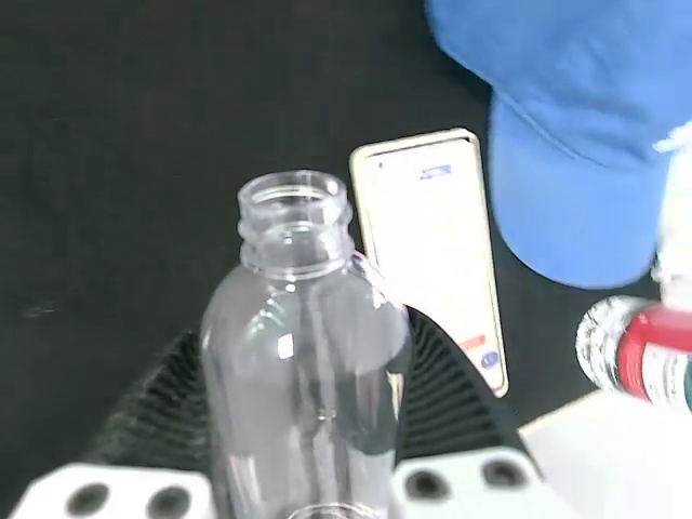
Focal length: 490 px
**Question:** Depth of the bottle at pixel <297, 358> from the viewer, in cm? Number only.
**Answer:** 10.8

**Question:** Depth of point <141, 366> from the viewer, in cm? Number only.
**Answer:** 22.9

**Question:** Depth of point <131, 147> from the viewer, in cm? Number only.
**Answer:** 21.9

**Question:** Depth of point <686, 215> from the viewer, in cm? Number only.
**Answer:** 34.9

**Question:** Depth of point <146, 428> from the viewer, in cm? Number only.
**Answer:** 8.9

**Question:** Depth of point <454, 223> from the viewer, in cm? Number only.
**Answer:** 27.6

